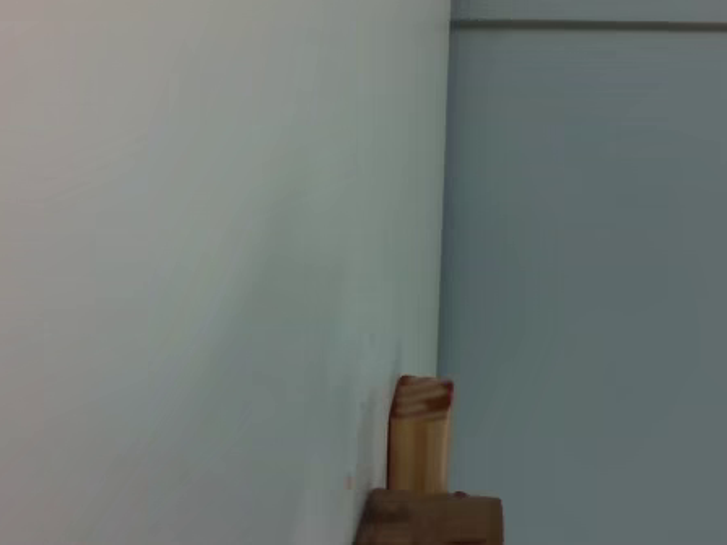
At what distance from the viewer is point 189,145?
83mm

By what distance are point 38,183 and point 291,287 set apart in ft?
0.240

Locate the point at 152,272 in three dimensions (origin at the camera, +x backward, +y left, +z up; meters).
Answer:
(-0.075, 0.016, 0.000)

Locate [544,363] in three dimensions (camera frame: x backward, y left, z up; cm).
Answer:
(-50.5, -9.2, -4.7)

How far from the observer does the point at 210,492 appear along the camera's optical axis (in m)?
0.095

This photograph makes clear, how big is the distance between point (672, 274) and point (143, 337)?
0.438 m

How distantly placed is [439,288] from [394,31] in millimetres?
280

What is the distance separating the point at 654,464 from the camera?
1.679ft

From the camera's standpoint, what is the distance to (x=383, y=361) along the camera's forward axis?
247 millimetres

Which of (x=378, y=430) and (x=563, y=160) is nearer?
(x=378, y=430)

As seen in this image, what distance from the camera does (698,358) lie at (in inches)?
19.30

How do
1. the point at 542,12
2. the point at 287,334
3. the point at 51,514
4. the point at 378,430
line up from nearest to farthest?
1. the point at 51,514
2. the point at 287,334
3. the point at 378,430
4. the point at 542,12

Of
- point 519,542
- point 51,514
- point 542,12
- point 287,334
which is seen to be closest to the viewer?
point 51,514

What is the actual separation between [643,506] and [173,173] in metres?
0.488

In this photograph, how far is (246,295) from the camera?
0.346ft

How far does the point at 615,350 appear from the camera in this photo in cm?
49.7

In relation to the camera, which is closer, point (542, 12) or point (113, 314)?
point (113, 314)

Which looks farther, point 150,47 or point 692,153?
point 692,153

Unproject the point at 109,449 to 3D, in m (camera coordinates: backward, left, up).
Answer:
(-0.069, 0.018, -0.012)

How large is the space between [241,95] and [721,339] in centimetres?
43.1

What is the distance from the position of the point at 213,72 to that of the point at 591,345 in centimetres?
43.1

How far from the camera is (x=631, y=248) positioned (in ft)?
1.573

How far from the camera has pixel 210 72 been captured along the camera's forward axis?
89mm
